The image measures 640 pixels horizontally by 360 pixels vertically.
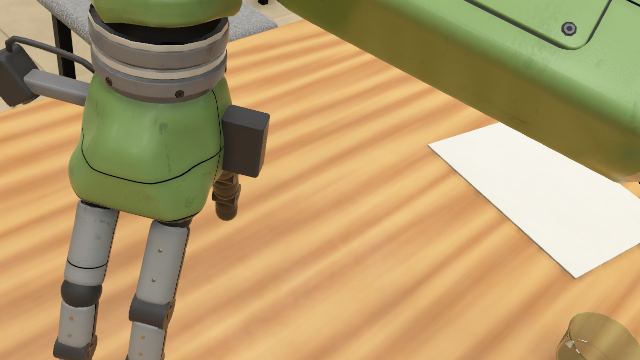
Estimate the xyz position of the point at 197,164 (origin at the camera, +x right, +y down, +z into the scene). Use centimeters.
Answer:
(-5.7, -0.7, 28.3)

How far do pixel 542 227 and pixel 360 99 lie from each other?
30.4 cm

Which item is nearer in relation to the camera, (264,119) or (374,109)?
(264,119)

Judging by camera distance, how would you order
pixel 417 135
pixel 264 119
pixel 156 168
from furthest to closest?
pixel 417 135, pixel 264 119, pixel 156 168

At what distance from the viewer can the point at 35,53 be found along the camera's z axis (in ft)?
6.964

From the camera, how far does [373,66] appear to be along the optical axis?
0.945 metres

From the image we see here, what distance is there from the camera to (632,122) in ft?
0.551

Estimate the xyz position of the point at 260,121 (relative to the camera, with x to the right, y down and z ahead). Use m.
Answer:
(-0.028, -0.028, 0.291)

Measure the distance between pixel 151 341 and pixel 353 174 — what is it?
1.514ft

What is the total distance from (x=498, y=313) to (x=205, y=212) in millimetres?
318

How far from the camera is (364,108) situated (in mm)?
852

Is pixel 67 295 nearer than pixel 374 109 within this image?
Yes

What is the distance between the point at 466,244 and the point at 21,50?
1.663 feet

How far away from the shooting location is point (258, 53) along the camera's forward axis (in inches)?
36.08

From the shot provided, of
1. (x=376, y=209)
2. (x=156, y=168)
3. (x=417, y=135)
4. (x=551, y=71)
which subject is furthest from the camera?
(x=417, y=135)

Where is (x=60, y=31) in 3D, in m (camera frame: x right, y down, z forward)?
(-0.686, -0.393, 1.620)

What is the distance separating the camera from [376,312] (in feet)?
1.929

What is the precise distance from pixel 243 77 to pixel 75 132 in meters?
0.247

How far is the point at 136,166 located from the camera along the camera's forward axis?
265 millimetres

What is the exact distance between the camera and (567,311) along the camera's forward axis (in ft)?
2.067

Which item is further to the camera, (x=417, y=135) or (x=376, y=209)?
(x=417, y=135)

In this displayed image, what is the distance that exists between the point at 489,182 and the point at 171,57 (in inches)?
23.17

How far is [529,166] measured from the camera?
80.8 centimetres
